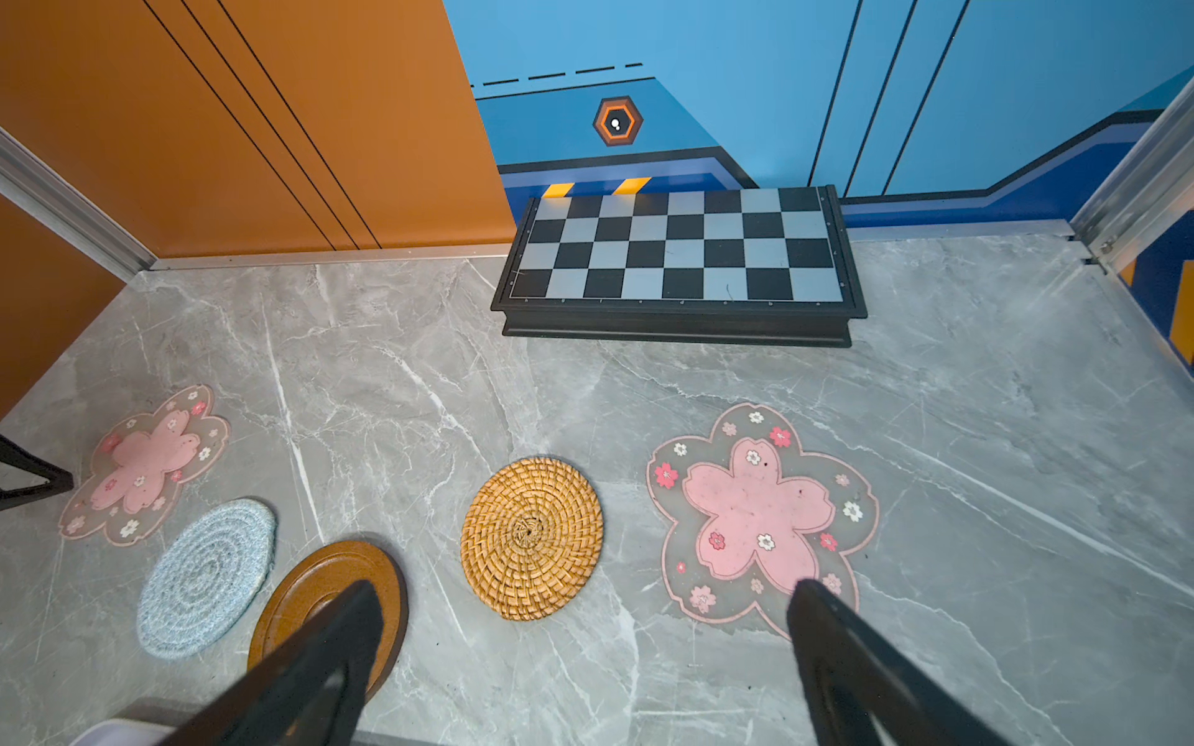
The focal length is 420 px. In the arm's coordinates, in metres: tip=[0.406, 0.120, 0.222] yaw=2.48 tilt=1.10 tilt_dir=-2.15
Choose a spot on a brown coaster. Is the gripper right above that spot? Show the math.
Brown coaster: at (346, 563)
Spot straight below the gripper: (643, 661)
Gap right in the image ≈ -0.219 m
Gap up in the image ≈ 0.058 m
Image right, in the arm's axes = (cos(yaw), sin(yaw)) = (cos(2.48), sin(2.48)) = (-0.789, 0.614)
Image up, in the arm's axes = (-sin(yaw), cos(yaw)) = (-0.614, -0.789)
Move = gap right × image right + gap up × image up = -0.219 × (-0.789, 0.614) + 0.058 × (-0.614, -0.789) = (0.137, -0.180) m
Goal = tip + move = (0.406, 0.120) + (0.137, -0.180) = (0.543, -0.060) m
Length of the move = √(0.137² + (-0.180)²) = 0.226 m
Lined up (within 0.02 m)? 0.226 ≥ 0.02, so no
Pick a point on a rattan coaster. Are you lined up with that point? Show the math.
Rattan coaster: at (532, 521)
Spot straight below the gripper: (643, 661)
Gap right in the image ≈ -0.077 m
Gap up in the image ≈ 0.082 m
Image right, in the arm's axes = (cos(yaw), sin(yaw)) = (cos(2.48), sin(2.48)) = (-0.789, 0.614)
Image up, in the arm's axes = (-sin(yaw), cos(yaw)) = (-0.614, -0.789)
Move = gap right × image right + gap up × image up = -0.077 × (-0.789, 0.614) + 0.082 × (-0.614, -0.789) = (0.010, -0.112) m
Goal = tip + move = (0.406, 0.120) + (0.010, -0.112) = (0.416, 0.008) m
Length of the move = √(0.010² + (-0.112)²) = 0.112 m
Lined up (within 0.02 m)? 0.112 ≥ 0.02, so no
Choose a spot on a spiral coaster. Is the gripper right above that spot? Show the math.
Spiral coaster: at (209, 573)
Spot straight below the gripper: (643, 661)
Gap right in the image ≈ -0.342 m
Gap up in the image ≈ 0.055 m
Image right, in the arm's axes = (cos(yaw), sin(yaw)) = (cos(2.48), sin(2.48)) = (-0.789, 0.614)
Image up, in the arm's axes = (-sin(yaw), cos(yaw)) = (-0.614, -0.789)
Move = gap right × image right + gap up × image up = -0.342 × (-0.789, 0.614) + 0.055 × (-0.614, -0.789) = (0.236, -0.253) m
Goal = tip + move = (0.406, 0.120) + (0.236, -0.253) = (0.642, -0.133) m
Length of the move = √(0.236² + (-0.253)²) = 0.346 m
Lined up (within 0.02 m)? 0.346 ≥ 0.02, so no
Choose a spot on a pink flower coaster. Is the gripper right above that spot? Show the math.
Pink flower coaster: at (768, 508)
Spot straight below the gripper: (643, 661)
Gap right in the image ≈ 0.095 m
Gap up in the image ≈ 0.084 m
Image right, in the arm's axes = (cos(yaw), sin(yaw)) = (cos(2.48), sin(2.48)) = (-0.789, 0.614)
Image up, in the arm's axes = (-sin(yaw), cos(yaw)) = (-0.614, -0.789)
Move = gap right × image right + gap up × image up = 0.095 × (-0.789, 0.614) + 0.084 × (-0.614, -0.789) = (-0.127, -0.008) m
Goal = tip + move = (0.406, 0.120) + (-0.127, -0.008) = (0.279, 0.112) m
Length of the move = √((-0.127)² + (-0.008)²) = 0.127 m
Lined up (within 0.02 m)? 0.127 ≥ 0.02, so no
